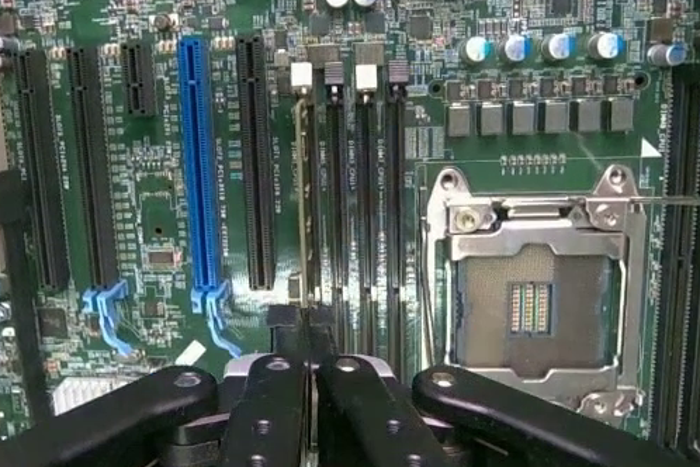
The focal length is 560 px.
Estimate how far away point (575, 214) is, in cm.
19.2
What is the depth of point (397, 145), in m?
0.196
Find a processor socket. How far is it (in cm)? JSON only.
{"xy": [541, 273], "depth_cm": 19.7}
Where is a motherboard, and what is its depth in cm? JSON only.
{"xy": [404, 132], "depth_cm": 19.2}
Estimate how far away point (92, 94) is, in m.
0.204
